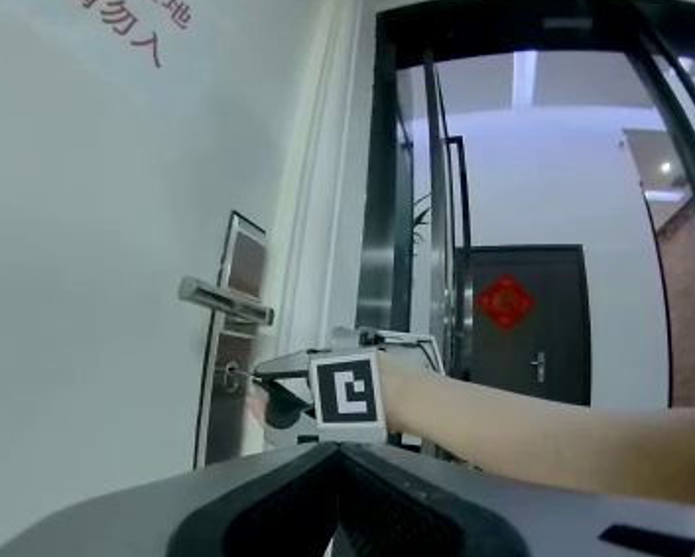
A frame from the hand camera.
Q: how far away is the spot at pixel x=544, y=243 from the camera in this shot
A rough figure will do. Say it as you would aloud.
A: two hundred ninety-six centimetres
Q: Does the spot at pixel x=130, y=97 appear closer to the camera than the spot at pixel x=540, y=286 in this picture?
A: yes
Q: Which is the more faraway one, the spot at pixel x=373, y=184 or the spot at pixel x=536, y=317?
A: the spot at pixel x=536, y=317
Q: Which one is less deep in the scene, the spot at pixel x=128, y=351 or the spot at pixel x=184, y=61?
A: the spot at pixel x=128, y=351
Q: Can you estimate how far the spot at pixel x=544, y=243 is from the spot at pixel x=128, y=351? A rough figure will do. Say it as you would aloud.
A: three hundred sixty-three centimetres
